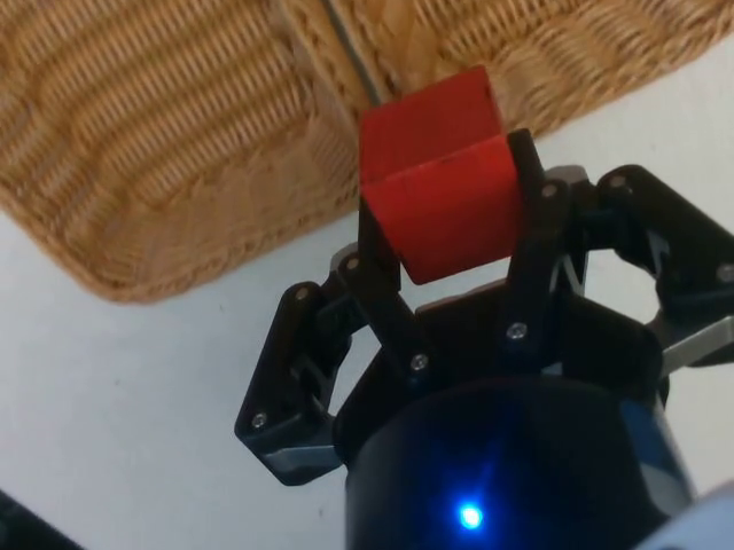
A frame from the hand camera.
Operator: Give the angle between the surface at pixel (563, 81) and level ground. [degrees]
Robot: 69
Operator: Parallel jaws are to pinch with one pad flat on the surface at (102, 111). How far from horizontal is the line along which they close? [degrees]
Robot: 87
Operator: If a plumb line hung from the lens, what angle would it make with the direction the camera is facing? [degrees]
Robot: 37
